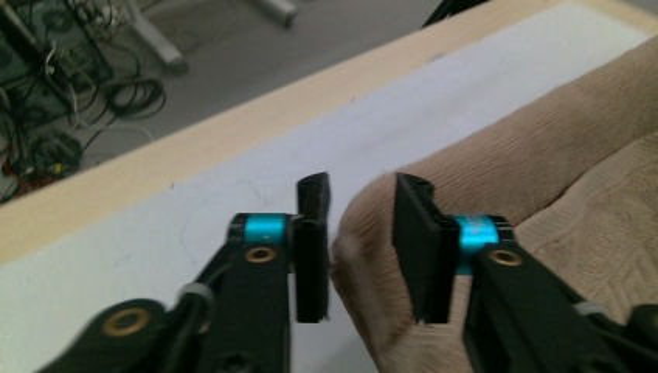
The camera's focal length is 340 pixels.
range delta the surface at [245, 48] minus the surface at [360, 187] ... 113.9 cm.
the surface at [245, 48]–the surface at [360, 187] distance ... 133.8 cm.
measured depth of the surface at [329, 80] ... 38.7 cm.
camera depth of the surface at [475, 108] ... 35.6 cm.
depth order the surface at [261, 41] vs the surface at [185, 125] - farther ... The surface at [261, 41].
the surface at [498, 252] depth ... 7.0 cm.
